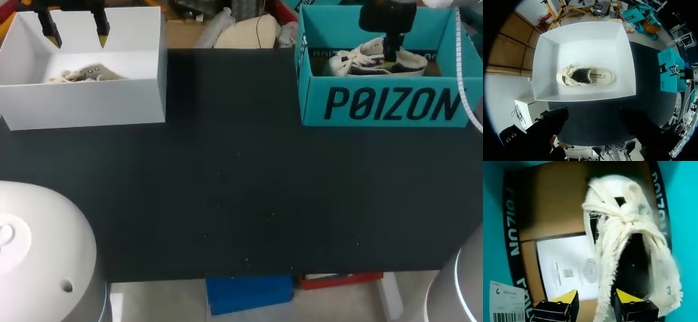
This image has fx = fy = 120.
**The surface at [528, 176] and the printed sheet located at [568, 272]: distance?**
Around 19.1 cm.

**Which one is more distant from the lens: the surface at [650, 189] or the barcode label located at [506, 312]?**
The surface at [650, 189] is deeper.

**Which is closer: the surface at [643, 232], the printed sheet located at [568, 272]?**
Should be the surface at [643, 232].

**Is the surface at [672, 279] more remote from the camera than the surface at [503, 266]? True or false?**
false

